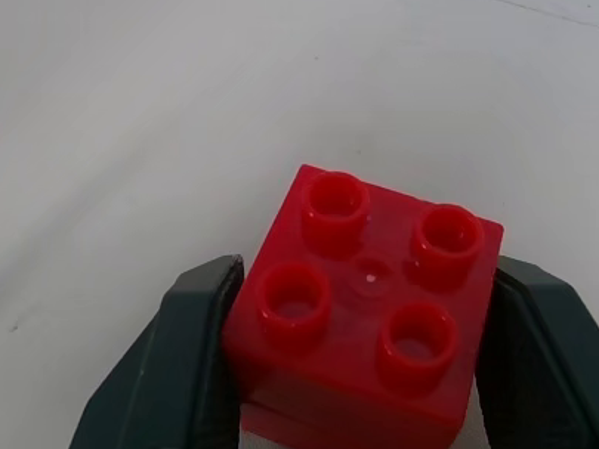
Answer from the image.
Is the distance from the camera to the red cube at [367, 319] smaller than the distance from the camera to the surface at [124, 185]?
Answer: yes
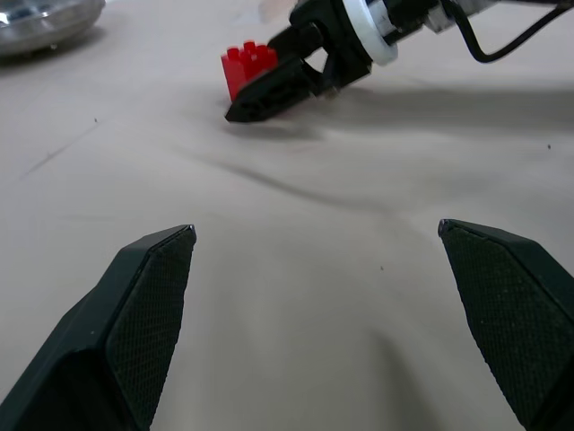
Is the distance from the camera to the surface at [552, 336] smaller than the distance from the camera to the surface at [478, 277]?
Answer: yes
